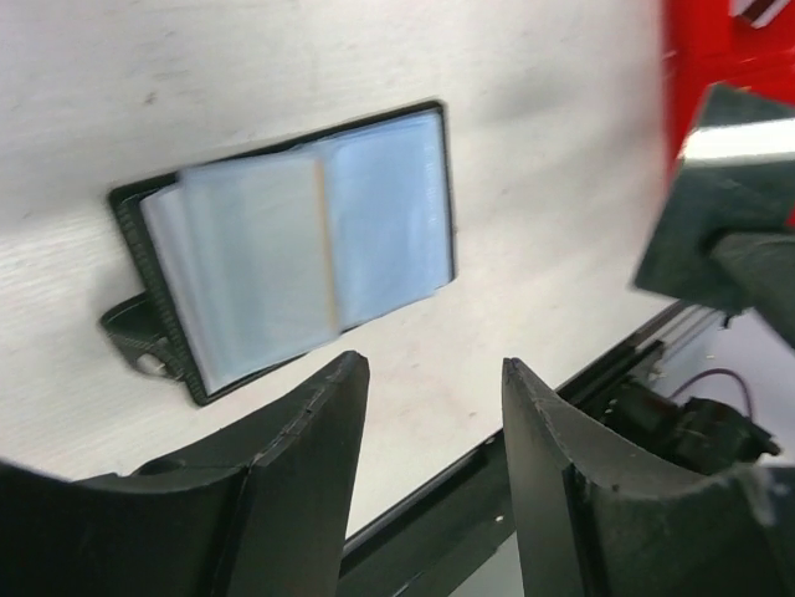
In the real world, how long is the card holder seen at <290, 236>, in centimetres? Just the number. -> 16.6
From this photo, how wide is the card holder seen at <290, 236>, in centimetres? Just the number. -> 9.6
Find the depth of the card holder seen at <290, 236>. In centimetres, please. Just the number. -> 23.3
